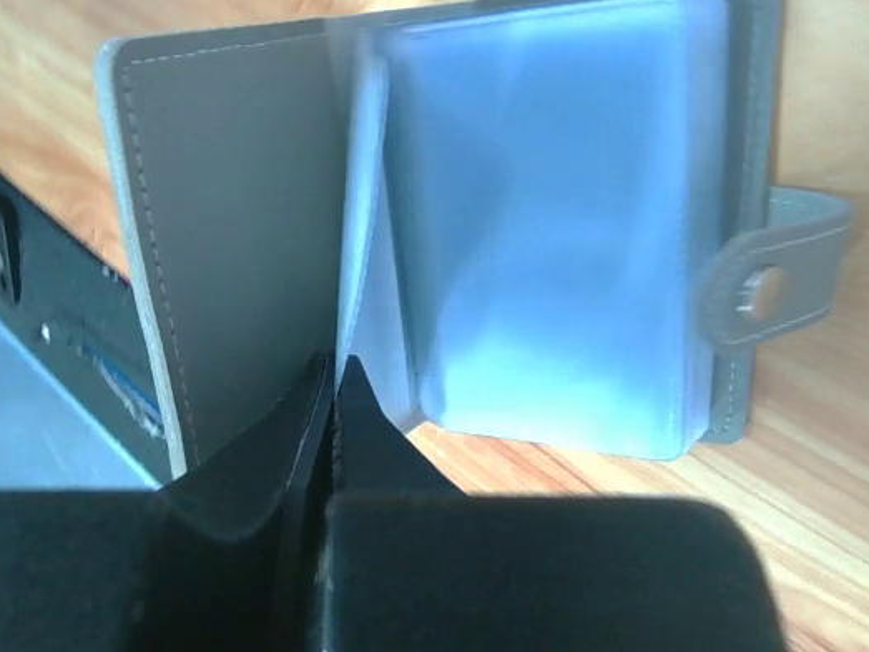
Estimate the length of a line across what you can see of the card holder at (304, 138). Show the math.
Physical span ~ 13.2 cm
Opposite edges: (134, 277), (834, 199)
Span in the image = sqrt((834 - 134)**2 + (277 - 199)**2) = 704 px
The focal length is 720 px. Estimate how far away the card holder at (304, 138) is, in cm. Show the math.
Distance = focal length * physical span / span in the image = 720 * 13.2 / 704 = 13.5 cm
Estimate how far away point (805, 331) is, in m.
0.150
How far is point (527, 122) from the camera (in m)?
0.139
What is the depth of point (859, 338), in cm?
14.4
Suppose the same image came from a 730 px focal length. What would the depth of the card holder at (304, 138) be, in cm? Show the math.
Distance = focal length * physical span / span in the image = 730 * 13.2 / 704 = 13.7 cm
